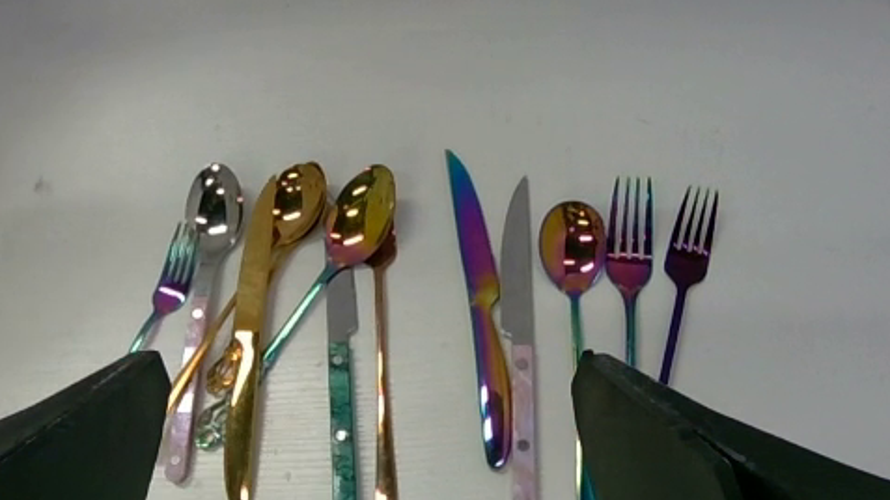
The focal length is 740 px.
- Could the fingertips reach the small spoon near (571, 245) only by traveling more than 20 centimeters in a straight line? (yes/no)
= Yes.
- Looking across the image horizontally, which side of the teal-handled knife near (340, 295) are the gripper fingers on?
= right
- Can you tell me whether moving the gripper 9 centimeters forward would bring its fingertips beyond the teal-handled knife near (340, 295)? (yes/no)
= No.
